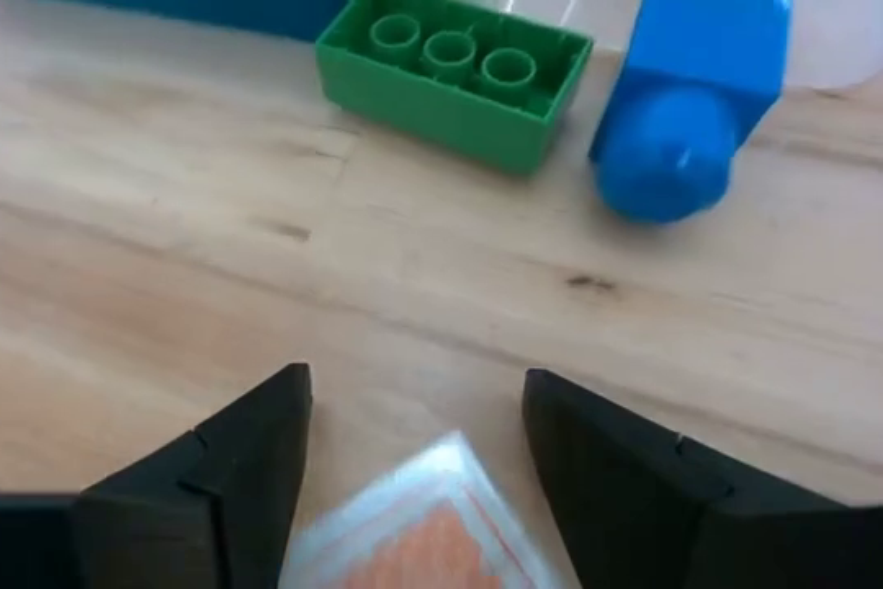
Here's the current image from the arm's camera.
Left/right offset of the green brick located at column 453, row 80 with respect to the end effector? Right 0.5 in
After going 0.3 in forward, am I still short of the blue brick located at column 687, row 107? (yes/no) Yes
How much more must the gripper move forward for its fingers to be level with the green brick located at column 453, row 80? 2.0 in
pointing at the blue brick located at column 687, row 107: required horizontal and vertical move Right 2.2 in; up 2.1 in
